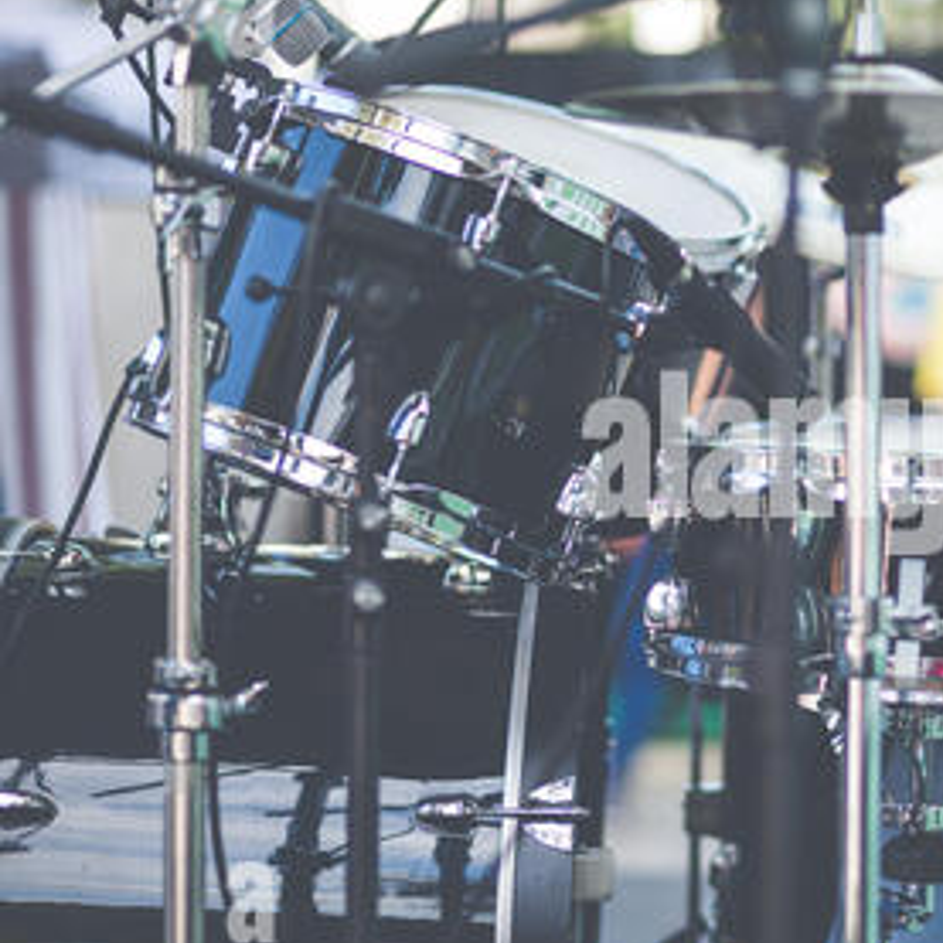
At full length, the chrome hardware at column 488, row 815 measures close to 12 cm.
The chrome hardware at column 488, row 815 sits 190 cm from the camera.
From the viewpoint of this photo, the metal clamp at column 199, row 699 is 166 cm away.
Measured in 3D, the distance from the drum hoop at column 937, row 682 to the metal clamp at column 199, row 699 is 50 cm.
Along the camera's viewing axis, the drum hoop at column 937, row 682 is 181 cm out.
